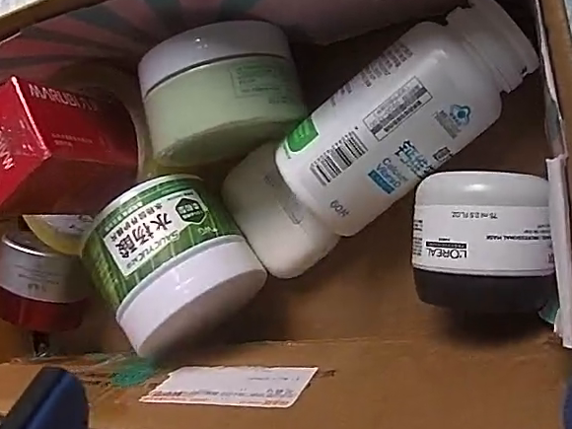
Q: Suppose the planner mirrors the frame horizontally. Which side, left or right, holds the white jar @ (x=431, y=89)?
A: Left.
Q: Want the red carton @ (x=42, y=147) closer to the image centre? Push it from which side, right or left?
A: Left.
